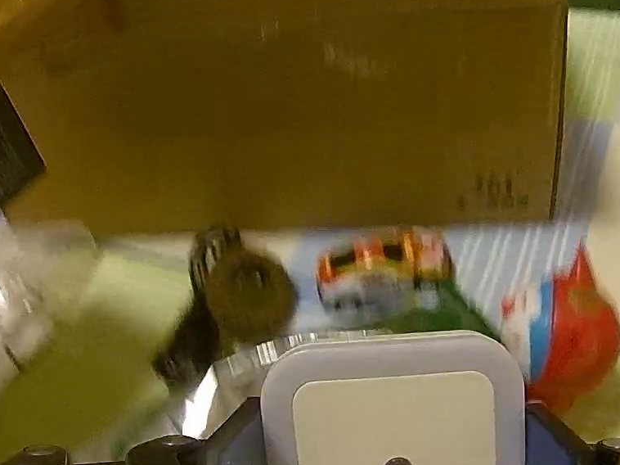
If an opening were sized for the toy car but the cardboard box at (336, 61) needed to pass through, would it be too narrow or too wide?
Too narrow.
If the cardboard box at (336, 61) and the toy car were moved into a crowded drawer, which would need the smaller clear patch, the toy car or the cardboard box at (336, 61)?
The toy car.
